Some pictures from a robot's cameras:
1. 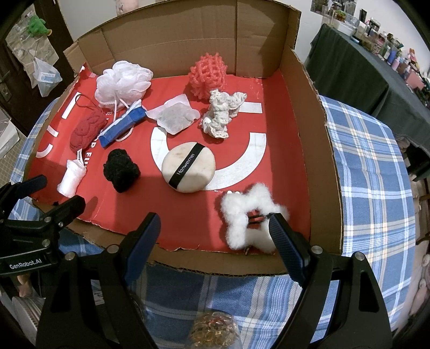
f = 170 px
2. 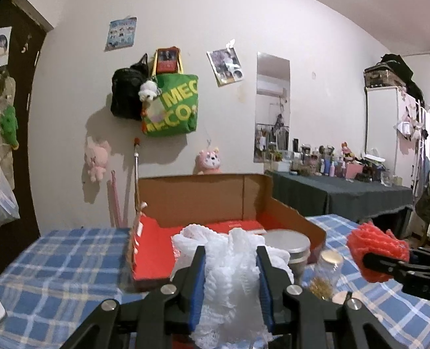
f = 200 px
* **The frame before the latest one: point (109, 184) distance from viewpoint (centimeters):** 17
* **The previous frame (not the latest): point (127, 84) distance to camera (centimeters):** 18
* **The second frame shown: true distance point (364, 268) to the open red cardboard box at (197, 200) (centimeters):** 43
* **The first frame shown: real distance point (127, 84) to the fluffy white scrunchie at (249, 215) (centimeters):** 22
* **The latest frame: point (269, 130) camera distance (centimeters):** 148
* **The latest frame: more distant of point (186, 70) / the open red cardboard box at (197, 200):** point (186, 70)
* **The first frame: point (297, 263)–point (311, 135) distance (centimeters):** 11
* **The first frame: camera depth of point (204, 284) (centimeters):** 12
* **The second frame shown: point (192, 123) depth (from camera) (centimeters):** 118
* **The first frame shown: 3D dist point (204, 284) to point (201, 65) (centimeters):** 24
